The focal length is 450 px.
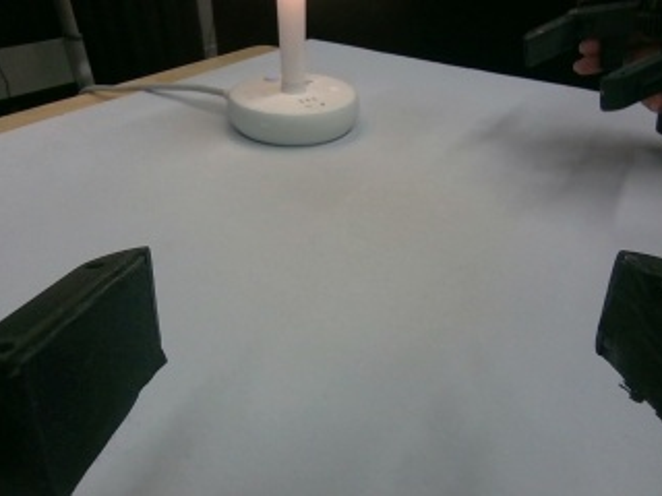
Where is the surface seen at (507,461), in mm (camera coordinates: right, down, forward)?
(66, 80, 166)

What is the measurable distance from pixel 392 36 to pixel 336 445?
0.657 metres

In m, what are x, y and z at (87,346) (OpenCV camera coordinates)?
(-0.038, 0.015, 0.071)

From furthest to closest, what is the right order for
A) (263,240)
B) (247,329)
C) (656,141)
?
(656,141) > (263,240) > (247,329)

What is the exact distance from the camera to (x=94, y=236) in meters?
0.273

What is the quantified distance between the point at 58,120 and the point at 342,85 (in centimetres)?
26.4

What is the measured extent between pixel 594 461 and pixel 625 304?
4.73 inches

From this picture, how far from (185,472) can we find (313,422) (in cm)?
5.0

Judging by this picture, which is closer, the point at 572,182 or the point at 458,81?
the point at 572,182

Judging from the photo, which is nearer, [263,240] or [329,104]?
[263,240]

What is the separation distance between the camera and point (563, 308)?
232 millimetres

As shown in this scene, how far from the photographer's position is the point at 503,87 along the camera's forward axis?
0.518 metres

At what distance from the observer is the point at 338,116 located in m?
0.377

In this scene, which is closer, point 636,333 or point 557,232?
point 636,333

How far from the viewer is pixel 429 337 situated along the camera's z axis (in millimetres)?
215

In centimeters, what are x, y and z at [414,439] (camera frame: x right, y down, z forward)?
(3.2, 7.4, 17.3)

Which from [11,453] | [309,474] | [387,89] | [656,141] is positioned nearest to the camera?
[11,453]

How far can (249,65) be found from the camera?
57.7 cm

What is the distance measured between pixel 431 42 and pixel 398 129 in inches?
12.82

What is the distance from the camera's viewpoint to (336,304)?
0.759ft

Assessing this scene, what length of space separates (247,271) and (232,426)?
9.5cm

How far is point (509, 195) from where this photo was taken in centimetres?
32.3

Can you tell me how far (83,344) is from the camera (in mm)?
70
